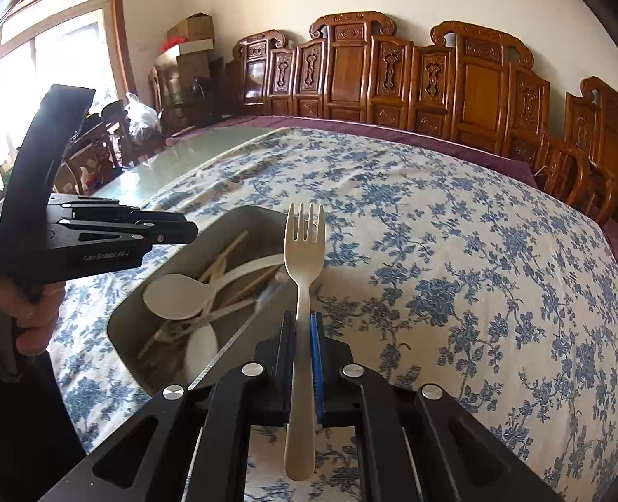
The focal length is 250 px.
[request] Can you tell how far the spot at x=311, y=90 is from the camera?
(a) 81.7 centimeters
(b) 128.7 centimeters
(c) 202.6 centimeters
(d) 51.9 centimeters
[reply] b
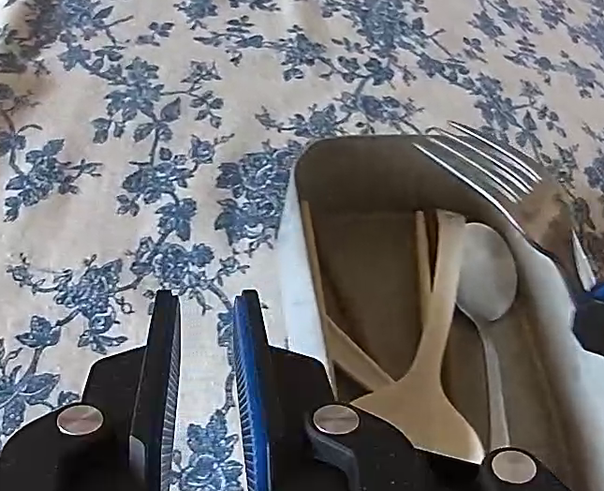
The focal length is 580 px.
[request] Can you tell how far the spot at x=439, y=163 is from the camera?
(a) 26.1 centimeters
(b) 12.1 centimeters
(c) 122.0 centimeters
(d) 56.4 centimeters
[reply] a
